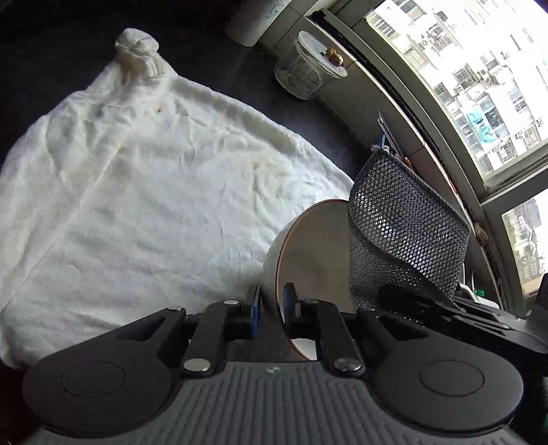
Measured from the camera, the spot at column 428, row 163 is forty-one centimetres away.
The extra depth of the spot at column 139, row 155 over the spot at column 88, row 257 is four centimetres.
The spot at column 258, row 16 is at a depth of thirty-one centimetres.
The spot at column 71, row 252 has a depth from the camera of twelve centimetres.
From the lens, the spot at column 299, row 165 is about twenty-nine centimetres away.
